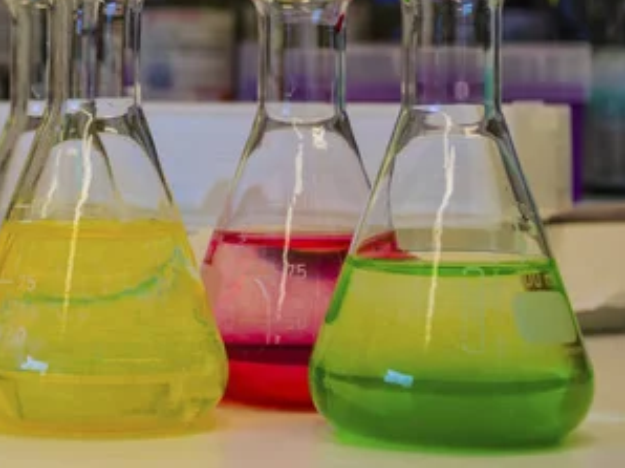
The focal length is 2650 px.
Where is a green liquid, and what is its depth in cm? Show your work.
Position in the image: (451, 353)
Edges: (317, 345), (588, 359)
Size in the image = sqrt((588 - 317)**2 + (359 - 345)**2) = 271 px
Actual size ~ 6.2 cm
Distance = focal length * actual size / size in the image = 2650 * 6.2 / 271 = 60.6 cm
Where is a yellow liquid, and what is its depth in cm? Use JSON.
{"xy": [91, 330], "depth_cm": 61.4}
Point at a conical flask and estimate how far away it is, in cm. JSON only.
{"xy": [449, 254], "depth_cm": 62.1}
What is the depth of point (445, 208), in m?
0.625
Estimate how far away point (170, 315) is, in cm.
62.2
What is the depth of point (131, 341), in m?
0.614
